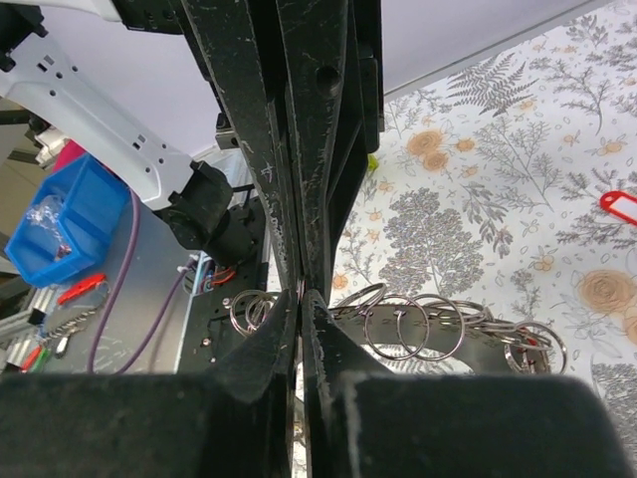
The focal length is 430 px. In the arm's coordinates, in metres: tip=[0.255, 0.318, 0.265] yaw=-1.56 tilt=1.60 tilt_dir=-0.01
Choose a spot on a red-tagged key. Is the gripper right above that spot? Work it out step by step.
Red-tagged key: pixel (622, 204)
Where the gripper would land: (473, 471)
Gap right in the image: about 0.179 m
Gap up in the image: about 0.188 m
Image right, in the arm's axes = (cos(yaw), sin(yaw)) = (cos(-1.56), sin(-1.56)) = (0.011, -1.000)
Image up, in the arm's axes = (-sin(yaw), cos(yaw)) = (1.000, 0.011)
Move = gap right * image right + gap up * image up = 0.179 * (0.011, -1.000) + 0.188 * (1.000, 0.011) = (0.190, -0.177) m
Target = tip + move = (0.255, 0.318) + (0.190, -0.177) = (0.445, 0.141) m
Length of the move = sqrt(0.190^2 + (-0.177)^2) = 0.260 m
Lined up (within 0.02 m)? 0.260 >= 0.02, so no
